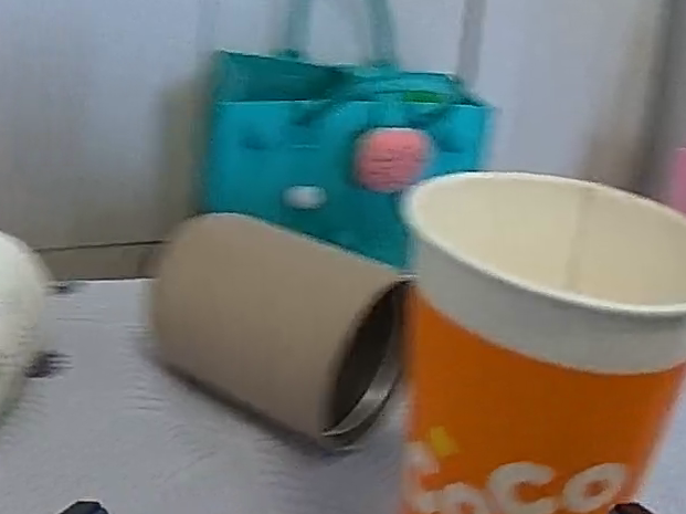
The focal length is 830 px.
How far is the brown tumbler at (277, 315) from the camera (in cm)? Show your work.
True size ~ 7.3 cm
Edge pixels: (243, 411), (306, 236)
Size in the image = sqrt((306 - 243)**2 + (411 - 236)**2) = 186 px
Distance from the camera = focal length * true size / size in the image = 830 * 7.3 / 186 = 32.6 cm
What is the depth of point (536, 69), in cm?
105.5
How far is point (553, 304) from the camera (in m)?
0.162
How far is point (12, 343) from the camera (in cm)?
29.9
